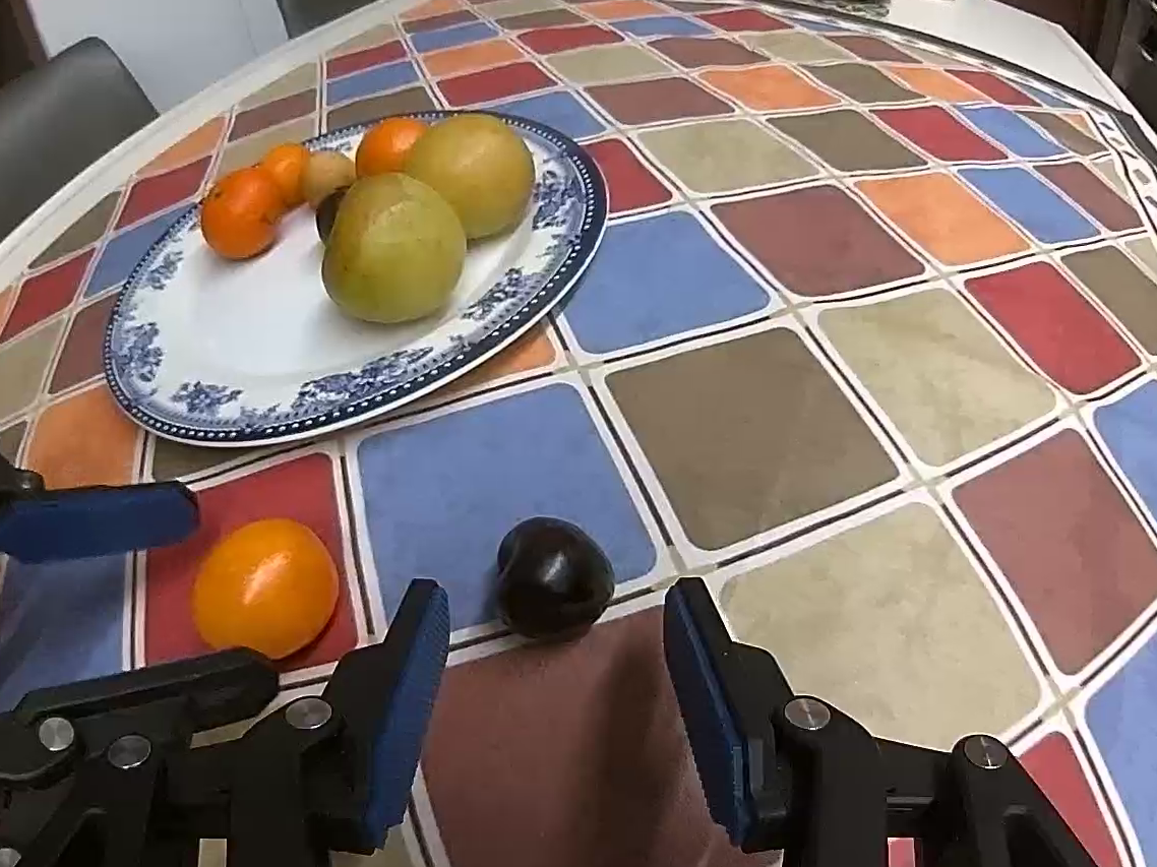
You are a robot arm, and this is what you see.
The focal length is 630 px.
Query: What is the camera-frame offset (left/right, up/down, forward/back) of the blue-and-white plate at column 221, row 353 relative to the small dark plum at column 554, row 577?
Result: Left by 12.4 cm, up by 5.8 cm, forward by 8.4 cm
Query: Suppose the fingers open to 5.3 cm. Is the small dark plum narrow enough to slip between them? Yes or no?
Result: Yes
